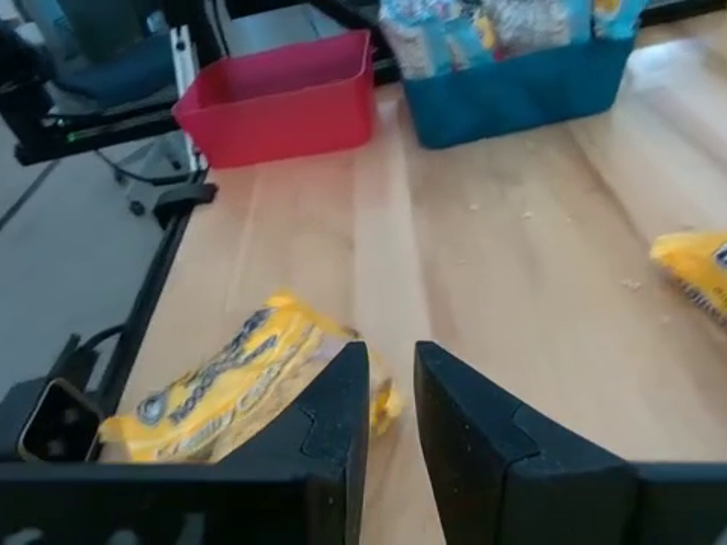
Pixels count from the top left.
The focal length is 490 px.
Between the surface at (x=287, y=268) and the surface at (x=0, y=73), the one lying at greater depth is the surface at (x=0, y=73).
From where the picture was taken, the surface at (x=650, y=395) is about 23.5 centimeters away.
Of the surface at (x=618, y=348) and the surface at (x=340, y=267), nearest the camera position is the surface at (x=618, y=348).
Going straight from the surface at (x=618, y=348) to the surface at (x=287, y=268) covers 21.7 centimeters.
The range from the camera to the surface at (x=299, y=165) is 46.5 centimeters.
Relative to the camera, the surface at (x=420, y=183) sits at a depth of 40.3 centimeters.
